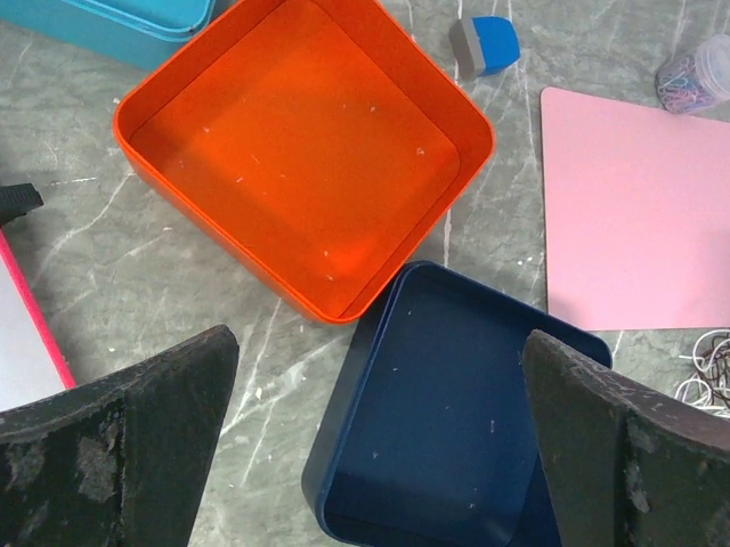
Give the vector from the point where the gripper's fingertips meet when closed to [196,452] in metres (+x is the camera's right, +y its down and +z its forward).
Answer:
(-0.045, 0.025, -0.027)

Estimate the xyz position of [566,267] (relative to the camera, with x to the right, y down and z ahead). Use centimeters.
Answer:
(17.7, -0.5, 42.1)

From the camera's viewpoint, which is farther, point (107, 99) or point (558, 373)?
point (107, 99)

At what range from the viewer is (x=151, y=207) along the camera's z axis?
0.33m

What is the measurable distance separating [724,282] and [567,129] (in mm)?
238

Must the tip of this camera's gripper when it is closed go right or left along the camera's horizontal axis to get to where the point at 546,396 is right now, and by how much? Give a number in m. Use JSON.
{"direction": "right", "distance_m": 0.041}

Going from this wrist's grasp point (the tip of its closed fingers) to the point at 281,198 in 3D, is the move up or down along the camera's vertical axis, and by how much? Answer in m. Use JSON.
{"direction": "up", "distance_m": 0.071}

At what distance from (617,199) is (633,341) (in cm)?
13.3

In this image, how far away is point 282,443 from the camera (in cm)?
34.5

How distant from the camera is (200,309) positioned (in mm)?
337

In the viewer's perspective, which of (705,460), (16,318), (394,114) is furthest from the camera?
(394,114)

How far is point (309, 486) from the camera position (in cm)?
32.2

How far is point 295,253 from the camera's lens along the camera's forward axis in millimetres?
355

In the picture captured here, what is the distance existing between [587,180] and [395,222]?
0.19m

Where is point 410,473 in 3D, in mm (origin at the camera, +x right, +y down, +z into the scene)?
(35, 151, 369)

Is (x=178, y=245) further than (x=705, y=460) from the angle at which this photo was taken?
Yes

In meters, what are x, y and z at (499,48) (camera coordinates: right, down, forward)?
(0.110, -0.185, 0.397)

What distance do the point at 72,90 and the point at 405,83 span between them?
225 mm

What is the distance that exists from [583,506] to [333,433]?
9.15 inches

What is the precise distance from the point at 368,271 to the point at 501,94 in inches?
7.81

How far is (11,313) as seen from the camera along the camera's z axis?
27.4 centimetres

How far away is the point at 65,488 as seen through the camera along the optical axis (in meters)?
0.07

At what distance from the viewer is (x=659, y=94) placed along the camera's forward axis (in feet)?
1.54

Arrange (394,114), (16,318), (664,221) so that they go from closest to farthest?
(16,318), (394,114), (664,221)

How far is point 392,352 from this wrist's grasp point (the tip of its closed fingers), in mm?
226

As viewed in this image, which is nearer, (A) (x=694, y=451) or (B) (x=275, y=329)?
(A) (x=694, y=451)

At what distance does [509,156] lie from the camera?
16.38 inches
